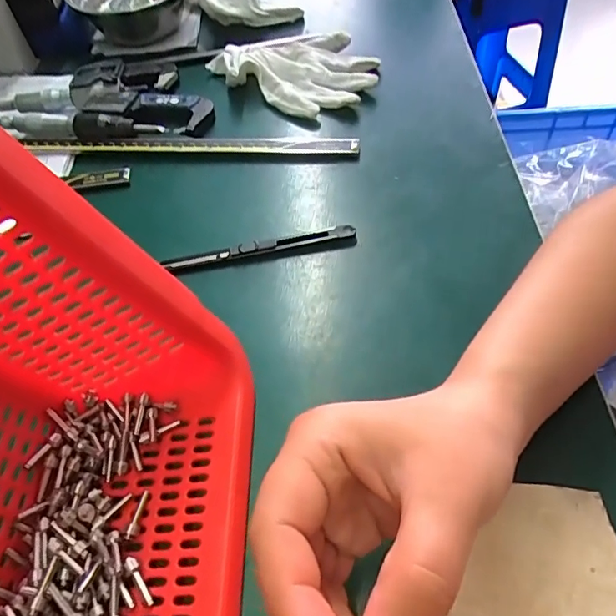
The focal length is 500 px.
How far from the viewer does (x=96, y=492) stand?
0.25 meters

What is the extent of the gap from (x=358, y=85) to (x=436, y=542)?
0.39 m

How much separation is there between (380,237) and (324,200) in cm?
5.4

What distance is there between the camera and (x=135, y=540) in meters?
0.23

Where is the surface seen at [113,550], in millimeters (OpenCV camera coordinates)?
(-89, 111, 227)

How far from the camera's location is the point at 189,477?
0.812 ft

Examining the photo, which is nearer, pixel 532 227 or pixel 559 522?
pixel 559 522

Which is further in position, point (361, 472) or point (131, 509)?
point (131, 509)

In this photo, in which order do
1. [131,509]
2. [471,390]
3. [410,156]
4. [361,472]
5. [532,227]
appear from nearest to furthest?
[361,472] → [471,390] → [131,509] → [532,227] → [410,156]

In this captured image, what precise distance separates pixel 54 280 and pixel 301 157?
0.23 m

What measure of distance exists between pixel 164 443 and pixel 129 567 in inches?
2.35

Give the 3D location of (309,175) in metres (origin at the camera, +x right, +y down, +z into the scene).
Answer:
(0.001, -0.103, 0.385)

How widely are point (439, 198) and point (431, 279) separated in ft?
0.22

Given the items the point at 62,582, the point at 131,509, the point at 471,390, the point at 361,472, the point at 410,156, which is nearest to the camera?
the point at 361,472

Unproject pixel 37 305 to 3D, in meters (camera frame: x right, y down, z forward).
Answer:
(-0.118, -0.001, 0.216)

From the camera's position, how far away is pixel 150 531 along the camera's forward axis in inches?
9.35

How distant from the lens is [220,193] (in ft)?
1.28

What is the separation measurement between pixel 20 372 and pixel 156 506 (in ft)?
0.31

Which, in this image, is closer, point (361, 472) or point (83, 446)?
point (361, 472)

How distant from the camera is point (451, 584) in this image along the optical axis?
0.435 ft

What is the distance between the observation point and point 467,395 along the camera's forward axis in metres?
0.18

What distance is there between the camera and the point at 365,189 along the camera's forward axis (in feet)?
1.22

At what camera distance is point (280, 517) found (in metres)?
0.15
